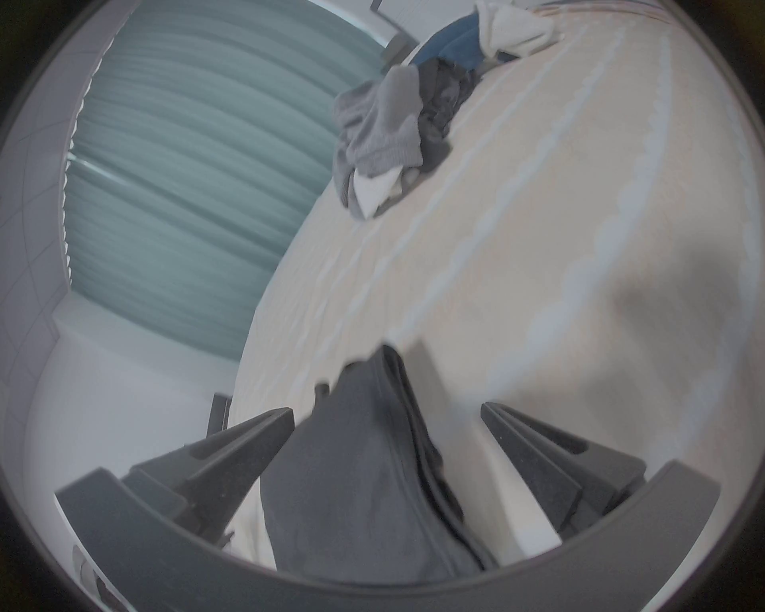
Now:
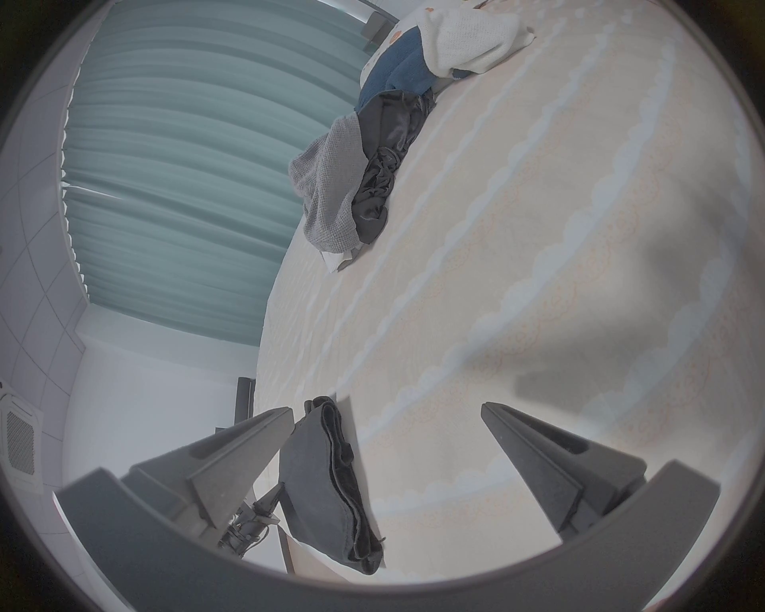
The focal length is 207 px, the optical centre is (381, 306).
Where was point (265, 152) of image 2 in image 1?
[275, 154]
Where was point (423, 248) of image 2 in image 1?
[520, 141]
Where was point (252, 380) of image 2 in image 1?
[229, 399]
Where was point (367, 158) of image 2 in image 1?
[423, 102]
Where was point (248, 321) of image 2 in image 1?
[232, 334]
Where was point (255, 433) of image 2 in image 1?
on the gripper
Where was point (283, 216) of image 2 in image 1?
[282, 224]
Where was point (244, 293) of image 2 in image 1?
[231, 301]
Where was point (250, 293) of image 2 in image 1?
[238, 302]
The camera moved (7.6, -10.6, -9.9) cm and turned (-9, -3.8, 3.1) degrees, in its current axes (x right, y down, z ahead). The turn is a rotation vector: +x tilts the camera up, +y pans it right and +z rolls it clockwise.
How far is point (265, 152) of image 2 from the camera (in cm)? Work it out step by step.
Same point in image 1: (275, 154)
Lens distortion: too large to triangulate
Depth by eye ≈ 105.4 cm
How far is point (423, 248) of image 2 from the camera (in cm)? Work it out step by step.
Same point in image 1: (520, 141)
Lens distortion: too large to triangulate
Depth by eye ≈ 19.2 cm
